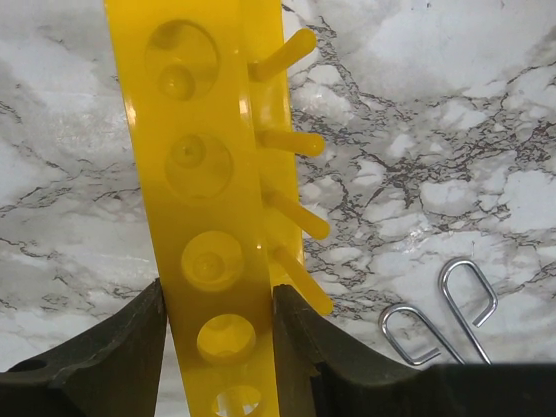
Question: 2 centimeters forward along the gripper axis — would that still leave it short of the yellow holed tube rack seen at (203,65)?
A) No
B) Yes
Answer: B

Question: Give me the side offset to the yellow holed tube rack, measured from the fingertips.
Answer: 0.5 centimeters left

